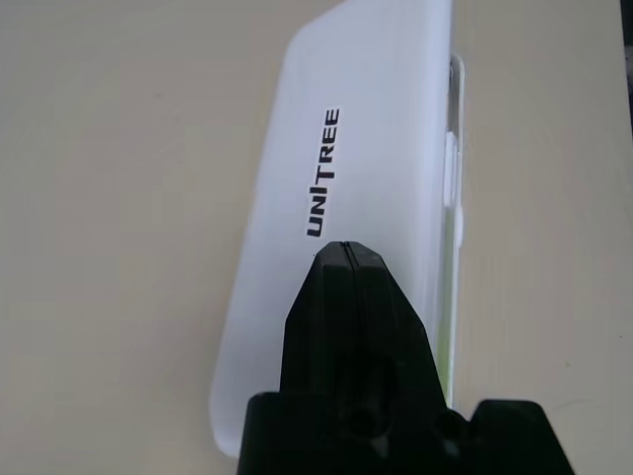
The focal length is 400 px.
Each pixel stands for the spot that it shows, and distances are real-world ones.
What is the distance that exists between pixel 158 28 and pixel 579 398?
0.29m

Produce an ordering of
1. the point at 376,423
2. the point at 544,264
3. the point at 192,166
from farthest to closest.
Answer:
the point at 192,166 → the point at 544,264 → the point at 376,423

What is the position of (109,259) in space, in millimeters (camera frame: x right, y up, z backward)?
(-104, -11, -198)

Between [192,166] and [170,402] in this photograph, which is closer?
[170,402]

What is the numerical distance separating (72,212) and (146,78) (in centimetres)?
9.1

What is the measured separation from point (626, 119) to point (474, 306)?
113 millimetres

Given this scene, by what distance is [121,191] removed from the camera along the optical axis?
8.35 inches

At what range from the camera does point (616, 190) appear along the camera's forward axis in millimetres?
171

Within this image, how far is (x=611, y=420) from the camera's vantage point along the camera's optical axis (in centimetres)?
14.3

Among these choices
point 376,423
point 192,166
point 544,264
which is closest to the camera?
point 376,423

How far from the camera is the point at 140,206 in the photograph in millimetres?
206

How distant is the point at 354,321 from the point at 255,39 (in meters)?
0.21

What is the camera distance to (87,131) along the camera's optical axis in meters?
0.23

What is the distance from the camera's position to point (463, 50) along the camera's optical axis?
0.21 meters

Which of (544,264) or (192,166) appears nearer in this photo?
(544,264)

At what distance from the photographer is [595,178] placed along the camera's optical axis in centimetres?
17.5

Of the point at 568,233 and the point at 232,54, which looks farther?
the point at 232,54

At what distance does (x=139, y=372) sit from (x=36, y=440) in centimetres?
5.4

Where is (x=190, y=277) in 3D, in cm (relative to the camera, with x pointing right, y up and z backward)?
(-5.9, -1.9, -18.7)

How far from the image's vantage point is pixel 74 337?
0.611ft

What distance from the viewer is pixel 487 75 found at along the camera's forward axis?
20.2cm

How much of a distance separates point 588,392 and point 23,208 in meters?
0.28

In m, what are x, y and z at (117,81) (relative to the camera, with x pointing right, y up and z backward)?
(-0.121, 0.095, -0.242)
